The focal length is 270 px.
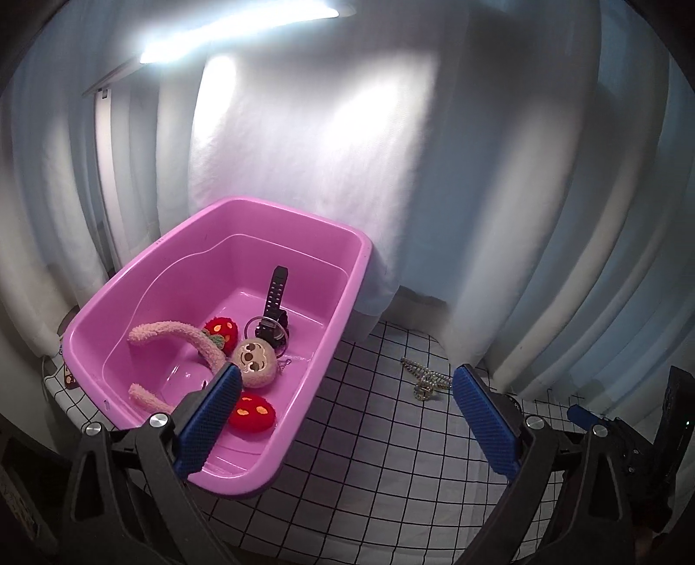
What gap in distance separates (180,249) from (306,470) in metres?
0.341

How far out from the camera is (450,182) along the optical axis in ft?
1.127

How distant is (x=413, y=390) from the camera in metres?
0.420

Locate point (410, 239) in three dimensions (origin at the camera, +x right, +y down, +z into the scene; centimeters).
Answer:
(8.2, -6.9, 34.2)

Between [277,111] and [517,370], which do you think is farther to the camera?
[517,370]

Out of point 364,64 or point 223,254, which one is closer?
point 364,64

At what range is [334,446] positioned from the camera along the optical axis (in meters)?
0.325

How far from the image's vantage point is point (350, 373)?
420mm

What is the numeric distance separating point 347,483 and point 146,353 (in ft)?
1.048

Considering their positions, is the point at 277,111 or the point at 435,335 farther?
the point at 435,335

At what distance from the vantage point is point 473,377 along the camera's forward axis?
9.4cm

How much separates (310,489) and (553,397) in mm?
560

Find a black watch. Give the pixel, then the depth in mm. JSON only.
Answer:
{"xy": [275, 304], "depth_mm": 375}

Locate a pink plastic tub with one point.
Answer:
(348,278)

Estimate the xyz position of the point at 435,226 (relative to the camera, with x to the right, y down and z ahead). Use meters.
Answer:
(0.137, -0.101, 0.393)

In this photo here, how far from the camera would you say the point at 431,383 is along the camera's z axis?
40.0 cm

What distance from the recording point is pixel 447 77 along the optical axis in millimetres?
200

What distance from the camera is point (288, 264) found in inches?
17.03

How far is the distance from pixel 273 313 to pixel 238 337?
9.2 centimetres
